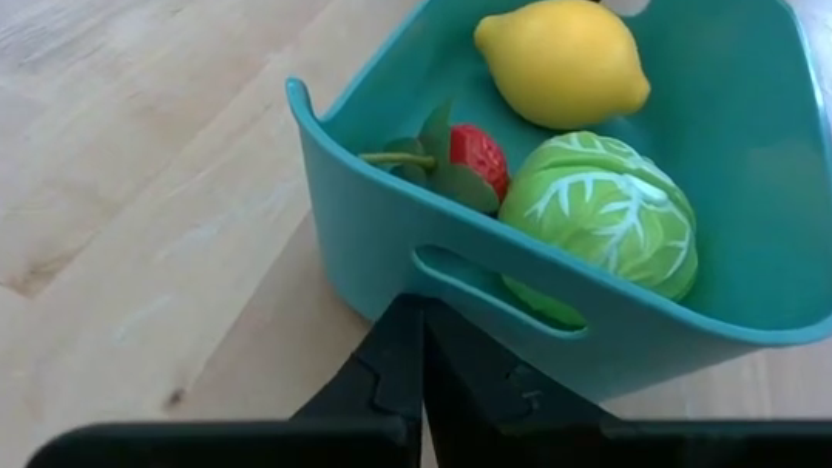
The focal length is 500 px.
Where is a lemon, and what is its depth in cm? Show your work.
Pixel: (556, 45)
Edge pixels: (496, 83), (634, 42)
Span in the image = sqrt((634 - 496)**2 + (83 - 42)**2) = 144 px
Physical span ~ 4.6 cm
Depth = focal length * physical span / span in the image = 500 * 4.6 / 144 = 16.0 cm
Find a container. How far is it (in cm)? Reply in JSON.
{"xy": [732, 128], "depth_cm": 14.0}
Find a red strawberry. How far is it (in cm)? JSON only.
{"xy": [474, 152], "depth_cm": 13.6}
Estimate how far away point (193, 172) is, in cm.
16.1
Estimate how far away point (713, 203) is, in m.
0.133
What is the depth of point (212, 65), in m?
0.198
